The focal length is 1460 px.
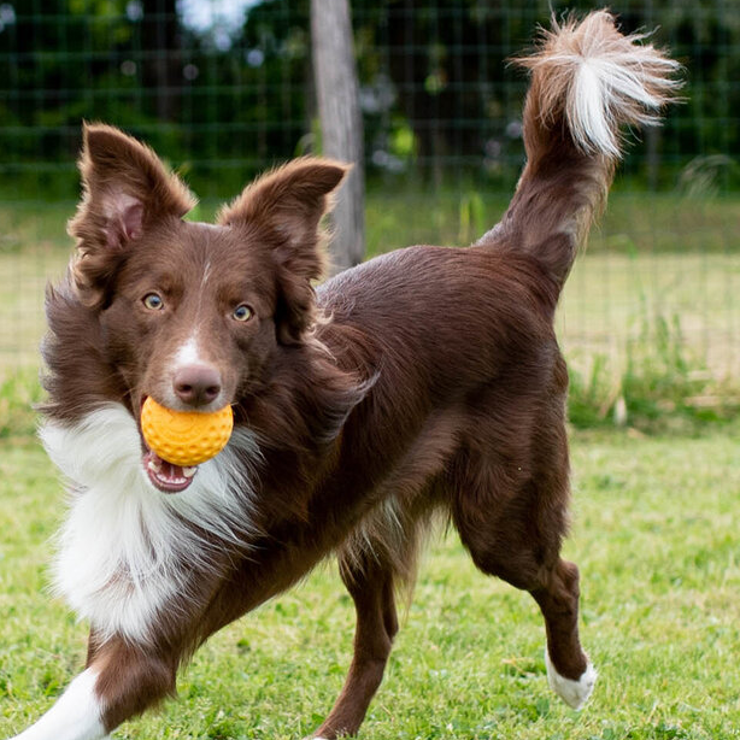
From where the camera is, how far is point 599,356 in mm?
8425

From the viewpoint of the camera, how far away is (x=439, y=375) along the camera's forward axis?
3.88 m

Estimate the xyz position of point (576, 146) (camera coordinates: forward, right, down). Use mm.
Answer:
(4405, 615, -664)

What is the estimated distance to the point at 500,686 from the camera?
432 centimetres

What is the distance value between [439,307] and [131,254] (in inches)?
36.7

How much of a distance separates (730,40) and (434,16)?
6519 millimetres

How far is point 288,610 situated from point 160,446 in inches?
84.2

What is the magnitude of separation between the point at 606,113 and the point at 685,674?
168 centimetres

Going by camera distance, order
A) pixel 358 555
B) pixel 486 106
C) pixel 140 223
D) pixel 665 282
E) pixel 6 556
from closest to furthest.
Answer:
pixel 140 223, pixel 358 555, pixel 6 556, pixel 665 282, pixel 486 106

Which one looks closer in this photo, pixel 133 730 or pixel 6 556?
pixel 133 730

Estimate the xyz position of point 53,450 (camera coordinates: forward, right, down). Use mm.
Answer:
(3492, -760, 192)

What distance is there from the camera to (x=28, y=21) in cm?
1098

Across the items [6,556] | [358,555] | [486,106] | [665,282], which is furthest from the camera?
[486,106]

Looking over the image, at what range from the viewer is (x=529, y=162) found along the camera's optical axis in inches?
176

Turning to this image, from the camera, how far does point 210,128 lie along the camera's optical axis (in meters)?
10.1

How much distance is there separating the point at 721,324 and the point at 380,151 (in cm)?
417

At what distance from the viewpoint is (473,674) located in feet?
14.5

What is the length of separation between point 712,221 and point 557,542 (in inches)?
246

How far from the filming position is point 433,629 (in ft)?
15.9

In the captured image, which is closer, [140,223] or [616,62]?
[140,223]

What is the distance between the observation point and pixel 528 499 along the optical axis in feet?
13.4

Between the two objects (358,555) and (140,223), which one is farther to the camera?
(358,555)

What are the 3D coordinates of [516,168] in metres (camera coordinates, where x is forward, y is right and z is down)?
(8.65, 0.86, -1.18)
